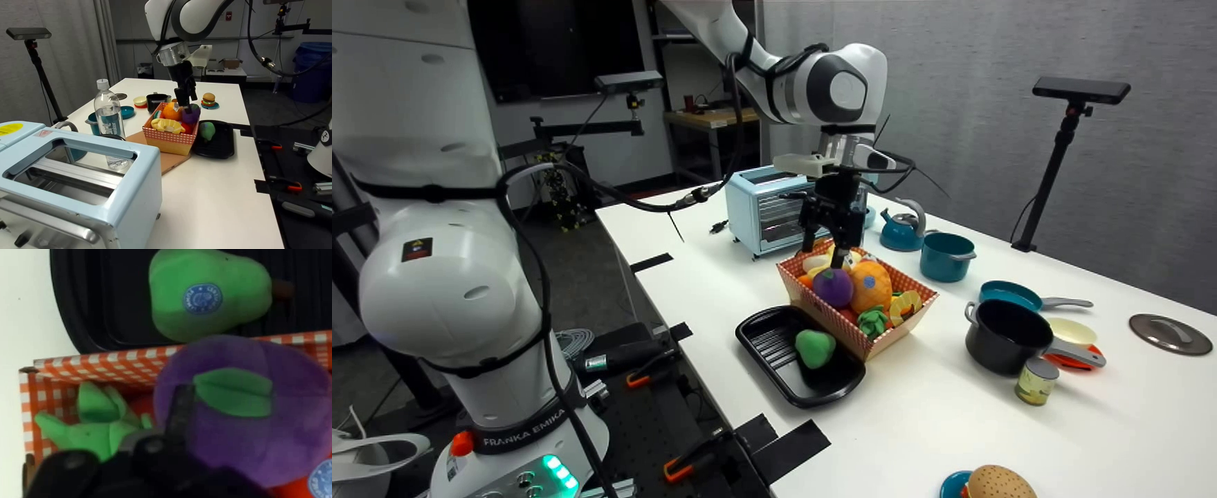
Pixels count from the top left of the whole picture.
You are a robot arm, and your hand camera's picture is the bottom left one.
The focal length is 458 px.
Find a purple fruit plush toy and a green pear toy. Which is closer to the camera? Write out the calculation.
Purple fruit plush toy: pixel (259, 433), depth ≈ 16.9 cm
Green pear toy: pixel (233, 291), depth ≈ 27.6 cm
Compare the depths: 16.9 < 27.6
Answer: purple fruit plush toy
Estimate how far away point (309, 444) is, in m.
0.177
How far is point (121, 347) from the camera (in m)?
0.336
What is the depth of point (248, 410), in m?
0.170
